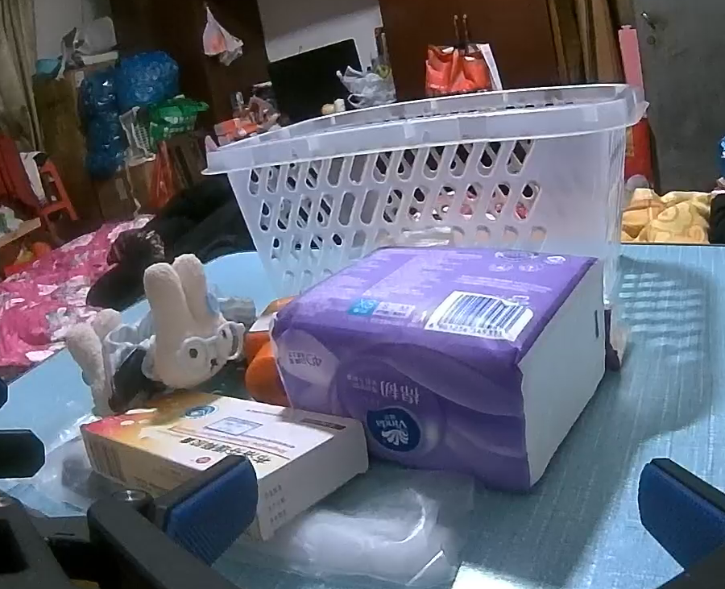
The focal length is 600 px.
Query: Which is more close to camera, the surface at (x=239, y=292) or the surface at (x=10, y=147)?
Result: The surface at (x=239, y=292)
Query: How far is it from the surface at (x=59, y=412) over to the surface at (x=39, y=169)? Use cm.
Result: 349.1cm
Query: Is it the surface at (x=307, y=329) or the surface at (x=59, y=412) that's closer to the camera?
Result: The surface at (x=307, y=329)
Query: Estimate how far from the lens the surface at (x=190, y=134) is. Use cm.
Result: 318.9cm
Query: What's the distance to the surface at (x=39, y=169) from the camera position? Use cm.
Result: 325.8cm
